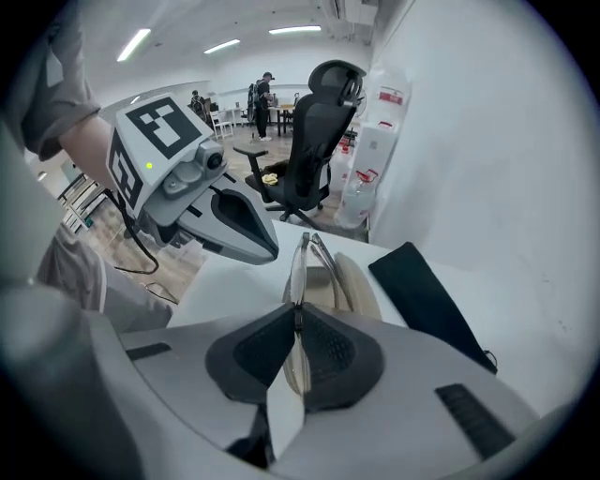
Input: i need the depth for point <232, 135>
[mm] Leave out the unit.
Output: 3368
Input: am i right that point <211, 171> is further from camera than point <222, 273>
True or false?
Output: false
Input: Is the camera more than 400 mm away from point <411, 314>? True or false?
Output: false
Input: Pick the farther one: point <364, 137> or point <308, 151>.
Output: point <364, 137>
